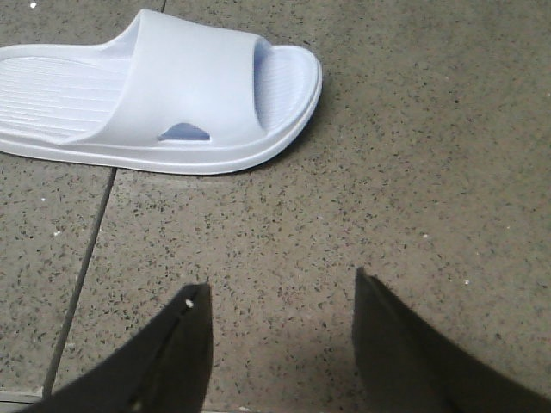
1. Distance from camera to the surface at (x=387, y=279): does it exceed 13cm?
Yes
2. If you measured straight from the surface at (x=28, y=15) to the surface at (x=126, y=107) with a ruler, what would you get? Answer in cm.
18.7cm
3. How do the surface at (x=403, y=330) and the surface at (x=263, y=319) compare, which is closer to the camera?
The surface at (x=403, y=330)
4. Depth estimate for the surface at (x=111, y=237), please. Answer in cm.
25.4cm
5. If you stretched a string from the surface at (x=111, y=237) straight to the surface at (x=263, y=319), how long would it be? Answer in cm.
10.3cm
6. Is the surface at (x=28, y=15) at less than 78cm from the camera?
Yes
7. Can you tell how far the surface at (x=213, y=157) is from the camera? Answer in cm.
26.6cm
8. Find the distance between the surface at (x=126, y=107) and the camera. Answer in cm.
24.5cm
